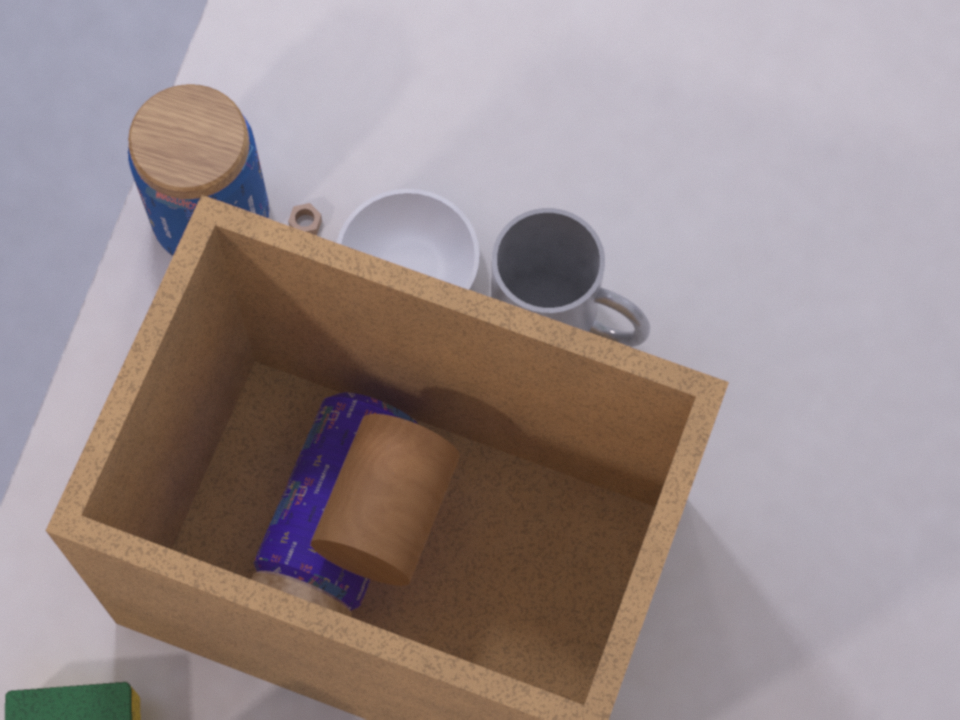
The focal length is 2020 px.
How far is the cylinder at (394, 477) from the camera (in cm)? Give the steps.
Physical size ~ 9.6 cm
Opposite edges: (355, 573), (417, 424)
Apparent size = sqrt((417 - 355)**2 + (573 - 424)**2) = 161 px
Depth = focal length * physical size / apparent size = 2020 * 9.6 / 161 = 120.4 cm
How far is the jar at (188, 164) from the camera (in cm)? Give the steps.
Physical size ~ 7.6 cm
Opposite edges: (136, 184), (254, 140)
Apparent size = sqrt((254 - 136)**2 + (184 - 140)**2) = 126 px
Depth = focal length * physical size / apparent size = 2020 * 7.6 / 126 = 121.8 cm
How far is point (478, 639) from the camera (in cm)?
122.9
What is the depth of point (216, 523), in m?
1.253
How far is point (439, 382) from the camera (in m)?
1.190
